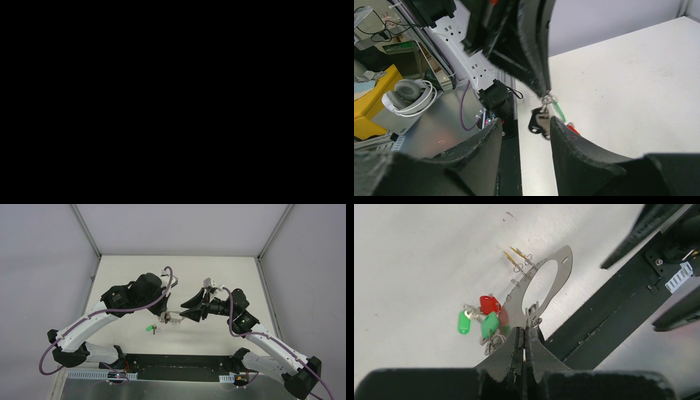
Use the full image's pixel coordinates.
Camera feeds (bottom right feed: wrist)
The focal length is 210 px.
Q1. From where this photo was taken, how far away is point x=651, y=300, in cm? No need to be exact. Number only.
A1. 45

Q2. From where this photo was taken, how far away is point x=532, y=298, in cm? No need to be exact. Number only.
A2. 43

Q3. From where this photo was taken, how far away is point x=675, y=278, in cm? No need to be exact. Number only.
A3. 45

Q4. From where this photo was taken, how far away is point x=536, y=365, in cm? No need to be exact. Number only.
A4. 8

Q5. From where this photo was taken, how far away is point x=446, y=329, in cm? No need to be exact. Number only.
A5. 42

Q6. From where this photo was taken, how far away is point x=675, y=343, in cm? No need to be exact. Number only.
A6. 48

